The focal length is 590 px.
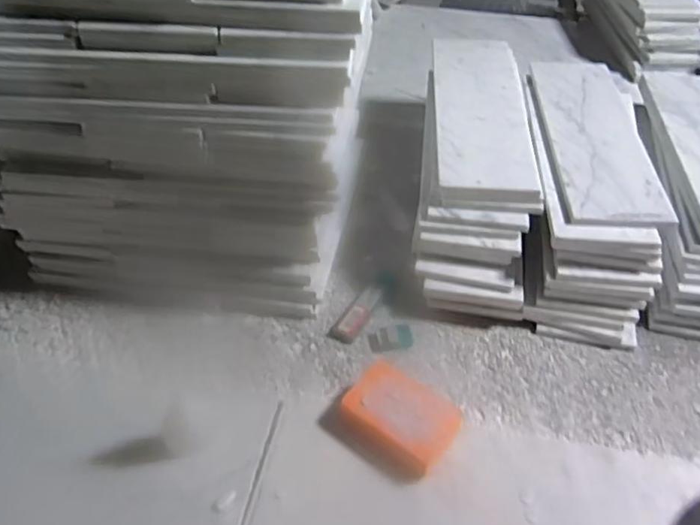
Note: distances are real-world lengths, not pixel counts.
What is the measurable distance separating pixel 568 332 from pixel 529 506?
7.29 inches

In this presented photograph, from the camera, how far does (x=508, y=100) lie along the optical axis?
2.223 ft

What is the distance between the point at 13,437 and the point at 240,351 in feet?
0.66

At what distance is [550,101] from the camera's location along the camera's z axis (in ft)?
2.24

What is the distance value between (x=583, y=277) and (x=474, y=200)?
13.3 centimetres

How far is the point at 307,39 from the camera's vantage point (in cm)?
44.5

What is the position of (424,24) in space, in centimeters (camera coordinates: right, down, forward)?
(13.9, -44.4, 106.6)

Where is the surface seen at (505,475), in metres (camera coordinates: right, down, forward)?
(0.136, 0.184, 0.513)

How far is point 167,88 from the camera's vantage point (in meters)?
0.47

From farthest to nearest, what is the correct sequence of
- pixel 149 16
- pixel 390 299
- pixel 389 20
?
1. pixel 389 20
2. pixel 390 299
3. pixel 149 16

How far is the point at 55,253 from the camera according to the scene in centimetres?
64.3

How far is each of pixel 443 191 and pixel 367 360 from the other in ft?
0.61

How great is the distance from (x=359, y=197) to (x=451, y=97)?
0.17 m

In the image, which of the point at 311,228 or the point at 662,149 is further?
the point at 662,149

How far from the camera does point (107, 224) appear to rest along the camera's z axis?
1.971ft

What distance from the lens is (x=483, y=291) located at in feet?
1.97

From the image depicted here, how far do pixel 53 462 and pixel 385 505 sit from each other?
0.28m

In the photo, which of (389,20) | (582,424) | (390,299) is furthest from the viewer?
(389,20)

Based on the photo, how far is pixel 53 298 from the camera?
26.10 inches

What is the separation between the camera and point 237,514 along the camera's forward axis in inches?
19.45

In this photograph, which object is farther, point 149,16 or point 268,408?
point 268,408

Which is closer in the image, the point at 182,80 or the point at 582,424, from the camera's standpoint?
the point at 182,80

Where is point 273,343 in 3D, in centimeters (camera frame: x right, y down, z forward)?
(-7.7, 8.2, 61.5)
